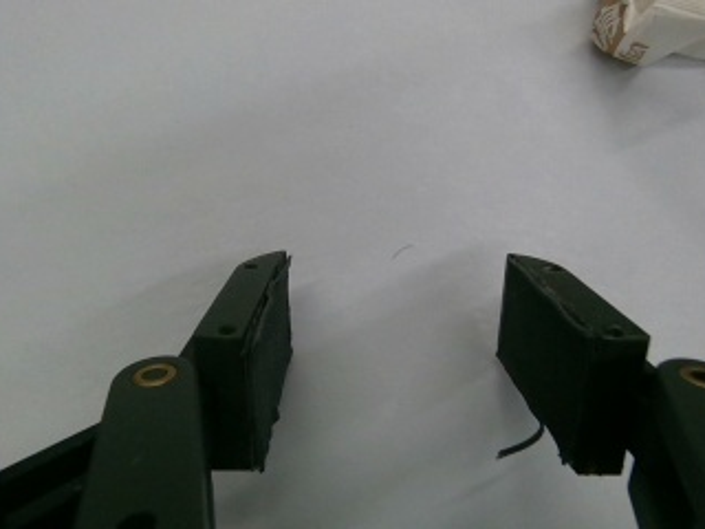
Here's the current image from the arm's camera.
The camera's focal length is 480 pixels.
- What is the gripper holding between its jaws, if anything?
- Nothing
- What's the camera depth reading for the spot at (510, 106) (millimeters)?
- It's about 137 mm away.
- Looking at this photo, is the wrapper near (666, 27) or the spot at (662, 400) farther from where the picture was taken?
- Probably the wrapper near (666, 27).
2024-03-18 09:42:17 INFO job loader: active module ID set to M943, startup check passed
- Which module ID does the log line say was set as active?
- M943
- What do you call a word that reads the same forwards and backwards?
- A palindrome
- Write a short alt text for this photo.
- Black gripper jaws over a plain pale surface
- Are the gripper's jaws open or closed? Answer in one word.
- Open
